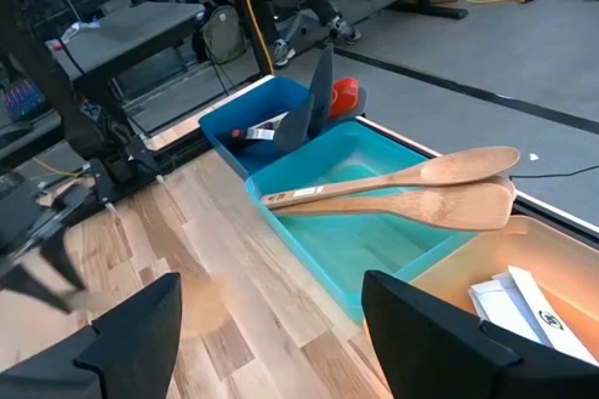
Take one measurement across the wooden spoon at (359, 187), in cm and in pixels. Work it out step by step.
Actual size ≈ 27.9 cm
Edges: (267, 206), (518, 156)
Size in pixels = √((518 − 267)² + (206 − 156)²) = 256 px
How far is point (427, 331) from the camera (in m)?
0.08
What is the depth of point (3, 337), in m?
0.57
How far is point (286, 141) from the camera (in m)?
0.58
